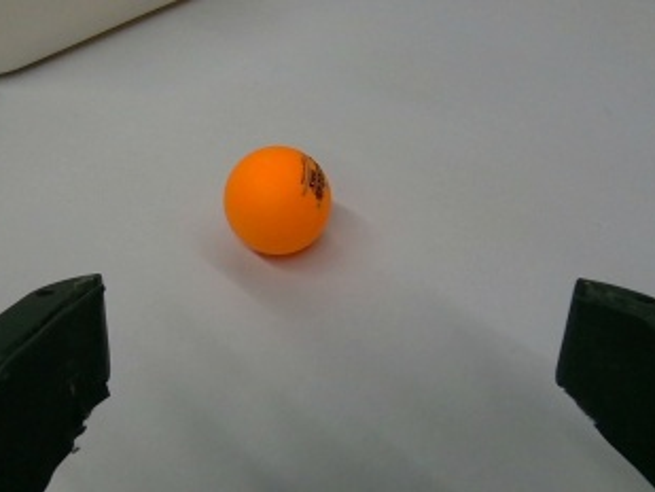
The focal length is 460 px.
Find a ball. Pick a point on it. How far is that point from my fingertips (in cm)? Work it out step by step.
Where the fingertips would meet: at (321, 281), depth ~ 11.2 cm
Ball: at (280, 202), depth ~ 15.6 cm
Ahead = object depth - fingertip depth = 15.6 - 11.2 = 4.4 cm
Right of the fingertips ~ -1.0 cm
Down from the fingertips ~ -2.4 cm
Total distance = sqrt(ahead**2 + right**2 + down**2) = sqrt(4.4**2 + (-1.0)**2 + (-2.4)**2) = 5.1 cm
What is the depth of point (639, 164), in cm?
19.9
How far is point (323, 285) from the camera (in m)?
0.170
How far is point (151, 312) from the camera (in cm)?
16.8
